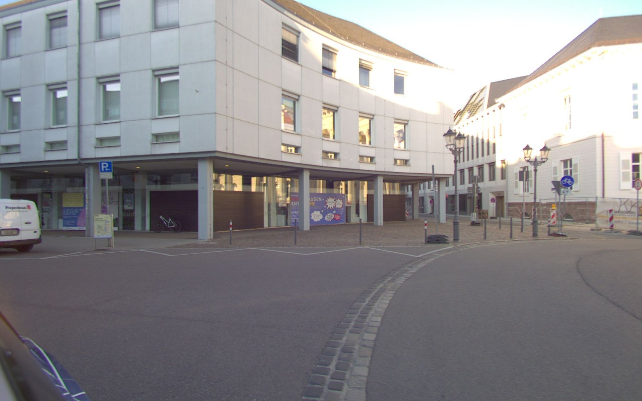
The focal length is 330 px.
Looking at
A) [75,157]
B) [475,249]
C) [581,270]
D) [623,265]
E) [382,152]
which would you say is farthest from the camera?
[382,152]

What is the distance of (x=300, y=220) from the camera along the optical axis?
22397mm

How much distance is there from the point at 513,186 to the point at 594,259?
99.1ft

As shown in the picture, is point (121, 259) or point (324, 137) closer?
point (121, 259)

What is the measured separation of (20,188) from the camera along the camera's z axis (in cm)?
2451

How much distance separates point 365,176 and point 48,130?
1812 cm

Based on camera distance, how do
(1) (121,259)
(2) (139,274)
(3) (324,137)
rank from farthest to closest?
(3) (324,137)
(2) (139,274)
(1) (121,259)

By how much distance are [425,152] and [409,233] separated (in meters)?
8.42

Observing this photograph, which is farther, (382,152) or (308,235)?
(382,152)

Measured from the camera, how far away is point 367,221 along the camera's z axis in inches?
1029

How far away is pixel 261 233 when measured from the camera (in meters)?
18.4

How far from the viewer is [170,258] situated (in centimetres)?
973

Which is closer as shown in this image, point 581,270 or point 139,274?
point 581,270

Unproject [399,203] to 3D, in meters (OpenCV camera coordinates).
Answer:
(6.89, 0.32, 27.43)

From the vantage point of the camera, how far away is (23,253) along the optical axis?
11667 mm

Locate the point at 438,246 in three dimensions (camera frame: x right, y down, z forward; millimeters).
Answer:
(4473, 1671, 12212)

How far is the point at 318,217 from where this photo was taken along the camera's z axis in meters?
23.3

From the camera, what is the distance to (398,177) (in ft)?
79.8

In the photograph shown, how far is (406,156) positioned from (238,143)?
13304 mm

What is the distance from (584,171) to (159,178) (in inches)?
1276

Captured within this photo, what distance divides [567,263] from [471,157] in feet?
136

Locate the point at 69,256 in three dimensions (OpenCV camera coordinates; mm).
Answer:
(-7645, 1727, 10357)

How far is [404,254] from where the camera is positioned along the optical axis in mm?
10256
